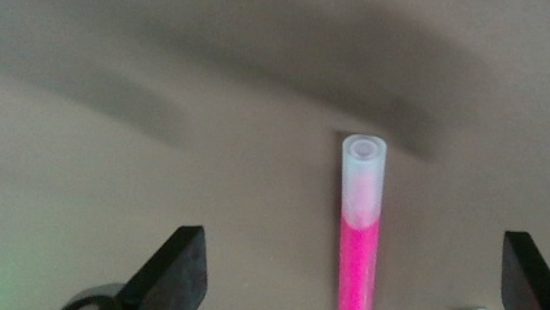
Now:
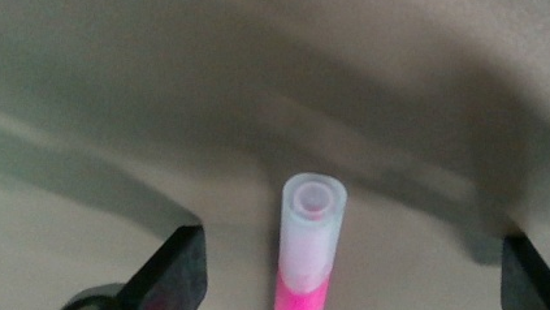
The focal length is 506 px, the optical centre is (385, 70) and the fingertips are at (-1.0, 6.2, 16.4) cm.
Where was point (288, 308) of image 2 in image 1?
[349, 241]
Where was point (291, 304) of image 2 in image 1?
[352, 237]
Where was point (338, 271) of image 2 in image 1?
[387, 209]
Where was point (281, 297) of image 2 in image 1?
[344, 233]
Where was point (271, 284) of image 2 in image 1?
[336, 214]
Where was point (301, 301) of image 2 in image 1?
[359, 236]
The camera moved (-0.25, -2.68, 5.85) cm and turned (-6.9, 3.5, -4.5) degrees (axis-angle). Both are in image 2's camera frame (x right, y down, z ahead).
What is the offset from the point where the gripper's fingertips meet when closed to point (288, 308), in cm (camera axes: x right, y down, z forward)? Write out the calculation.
In image 1: (349, 241)
Lens distortion: small
Corrected for the turn = (349, 241) rotated by (6.9, -3.5, 4.5) degrees = (309, 172)
Shift in y = 172 − 308 = -136 px
Pixels from centre = 172 − 70 = 102 px
Depth = (focal length × move down − pixels from centre × move ahead) ÷ shift = (506 × (-2.68) − 102 × 5.85) ÷ (-136) = (-1356.08 − 596.7) ÷ (-136) = -1952.78 ÷ (-136) = 14.4 cm
Right of the camera = (x − centre x) × depth ÷ focal length = (288 − 385) × 14.4 ÷ 506 = -2.8 cm
Down from the camera = (y − centre y) × depth ÷ focal length = (308 − 70) × 14.4 ÷ 506 = 6.8 cm
Offset = (right, down, depth) − fingertips = (-2.8, 6.8, 14.4) − (-1.0, 6.2, 16.4) = (-1.8, 0.6, -2.0) cm
Would the fingertips close on that exact spot? yes
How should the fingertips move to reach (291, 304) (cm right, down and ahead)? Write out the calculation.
In image 1: (352, 237)
Lens distortion: small
Corrected for the turn = (352, 237) rotated by (6.9, -3.5, 4.5) degrees = (312, 168)
Shift in y = 168 − 304 = -136 px
Pixels from centre = 168 − 70 = 98 px
Depth = (focal length × move down − pixels from centre × move ahead) ÷ shift = (506 × (-2.68) − 98 × 5.85) ÷ (-136) = (-1356.08 − 573.3) ÷ (-136) = -1929.38 ÷ (-136) = 14.2 cm
Right of the camera = (x − centre x) × depth ÷ focal length = (291 − 385) × 14.2 ÷ 506 = -2.6 cm
Down from the camera = (y − centre y) × depth ÷ focal length = (304 − 70) × 14.2 ÷ 506 = 6.6 cm
Offset = (right, down, depth) − fingertips = (-2.6, 6.6, 14.2) − (-1.0, 6.2, 16.4) = (-1.6, 0.4, -2.2) cm
Would the fingertips close on that exact spot? yes
